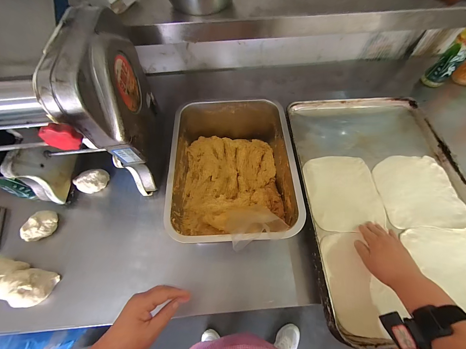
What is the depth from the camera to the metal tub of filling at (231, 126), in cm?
50.8
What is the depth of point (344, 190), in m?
0.523
